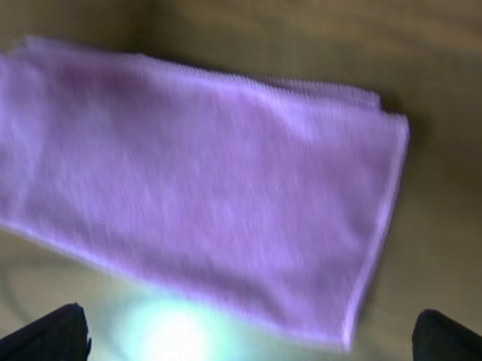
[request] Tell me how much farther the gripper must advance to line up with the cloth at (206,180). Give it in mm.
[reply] That'd be 156 millimetres.
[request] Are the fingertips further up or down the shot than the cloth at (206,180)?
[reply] In the shot, the fingertips appear further down.
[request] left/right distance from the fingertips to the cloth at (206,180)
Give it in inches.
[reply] Best guess: 1.1 inches to the left.
